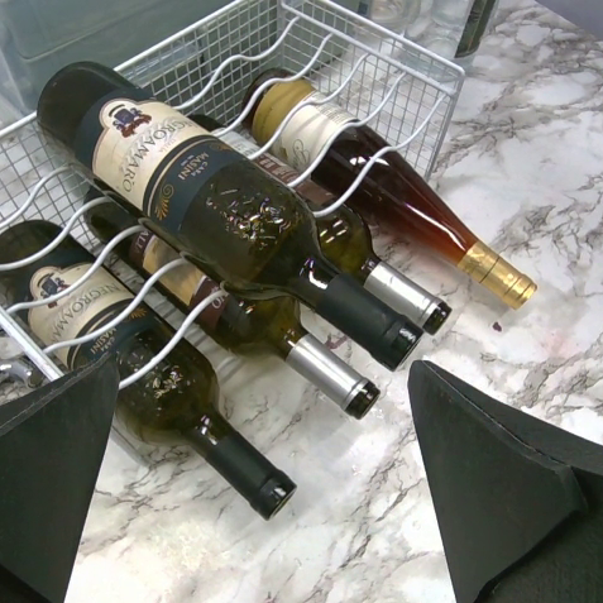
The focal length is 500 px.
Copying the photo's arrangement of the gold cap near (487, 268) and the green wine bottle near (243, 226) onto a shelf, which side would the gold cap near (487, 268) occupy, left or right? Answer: Right.
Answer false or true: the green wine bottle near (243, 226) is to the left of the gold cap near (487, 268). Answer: True.
